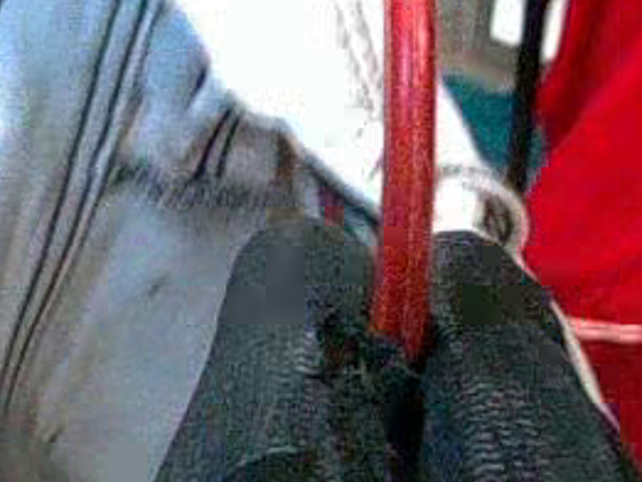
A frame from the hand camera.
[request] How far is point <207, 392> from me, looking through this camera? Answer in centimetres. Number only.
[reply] 7.1
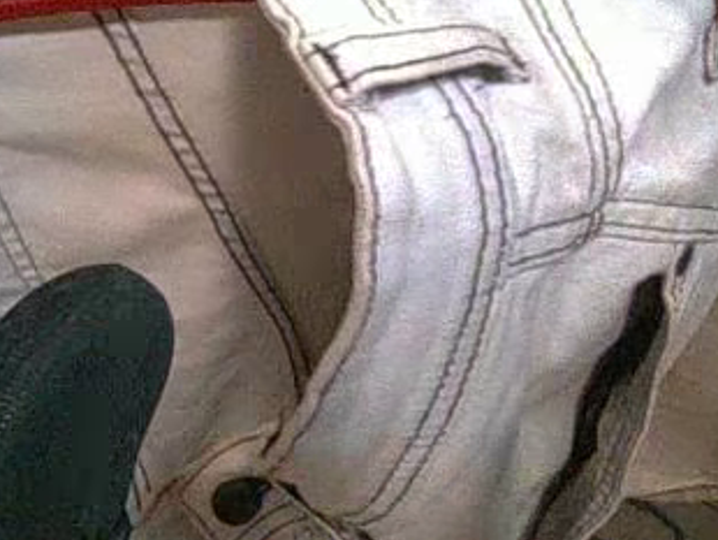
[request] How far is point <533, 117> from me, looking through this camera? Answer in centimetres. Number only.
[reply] 18.8
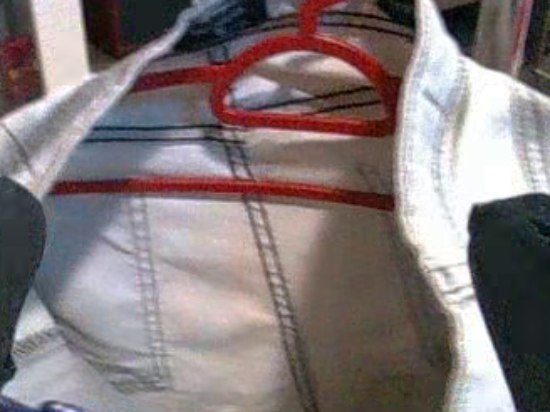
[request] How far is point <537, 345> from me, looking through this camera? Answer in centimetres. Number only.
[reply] 9.0
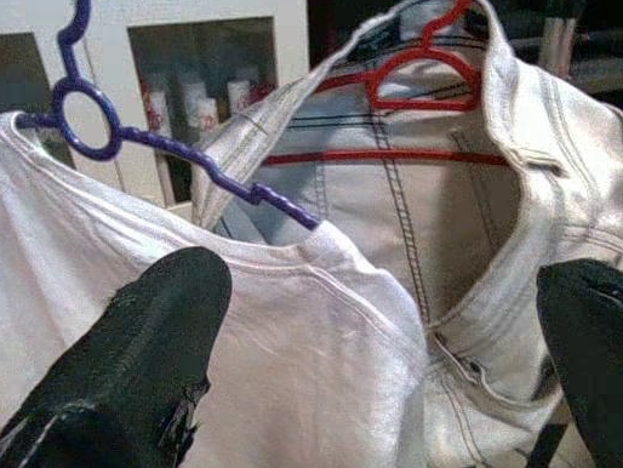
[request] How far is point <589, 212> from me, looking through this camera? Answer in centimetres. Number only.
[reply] 26.2
